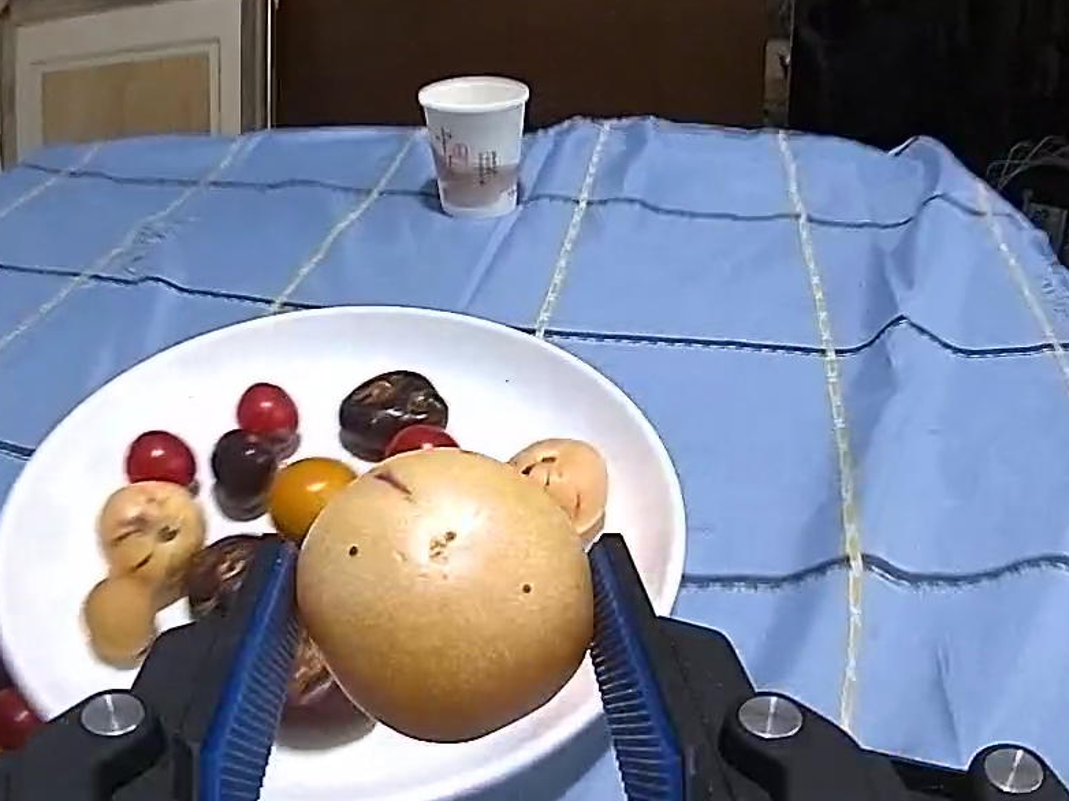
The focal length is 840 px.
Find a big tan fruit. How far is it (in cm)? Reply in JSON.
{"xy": [443, 596], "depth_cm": 10.4}
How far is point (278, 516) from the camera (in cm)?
29.7
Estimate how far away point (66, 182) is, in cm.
69.0
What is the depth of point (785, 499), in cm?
32.8
